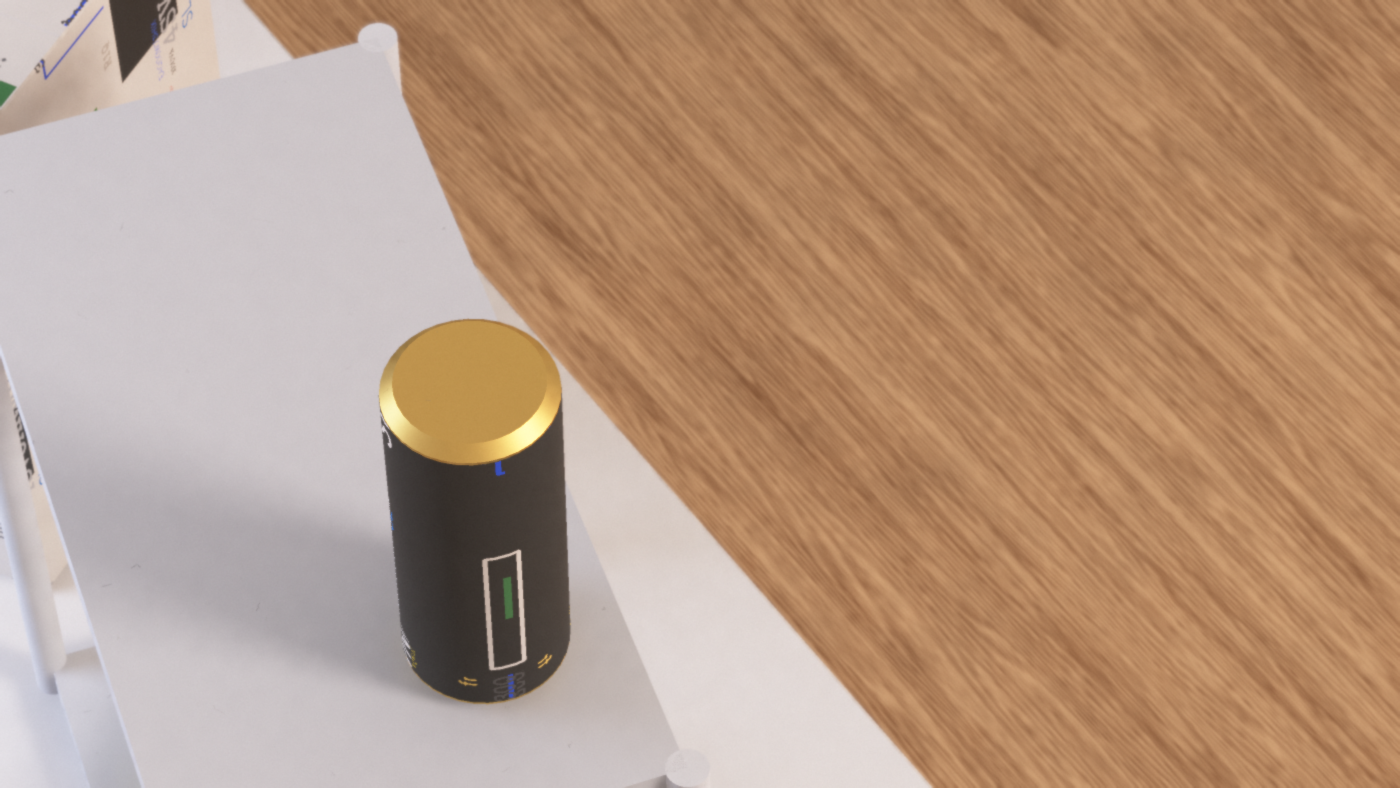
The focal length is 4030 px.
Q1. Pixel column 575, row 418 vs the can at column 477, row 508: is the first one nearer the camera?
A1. nope

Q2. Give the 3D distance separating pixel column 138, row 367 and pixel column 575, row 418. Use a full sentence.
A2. From pixel column 138, row 367 to pixel column 575, row 418 it is 43 cm.

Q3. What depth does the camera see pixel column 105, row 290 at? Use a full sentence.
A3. The depth of pixel column 105, row 290 is 136 cm.

